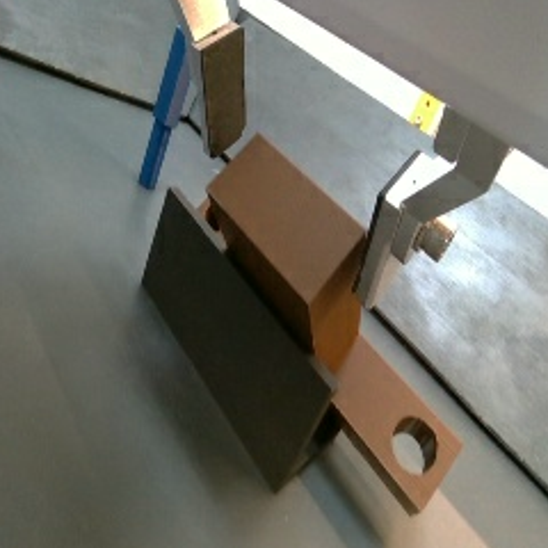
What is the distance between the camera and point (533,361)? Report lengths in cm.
Approx. 33.0 centimeters
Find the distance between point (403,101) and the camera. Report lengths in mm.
Approx. 532 millimeters
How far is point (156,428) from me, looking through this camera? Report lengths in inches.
Approx. 5.9 inches
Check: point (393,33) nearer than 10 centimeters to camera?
Yes
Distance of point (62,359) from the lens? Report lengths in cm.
Approx. 14.7 centimeters
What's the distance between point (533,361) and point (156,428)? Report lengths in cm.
Approx. 34.0 centimeters
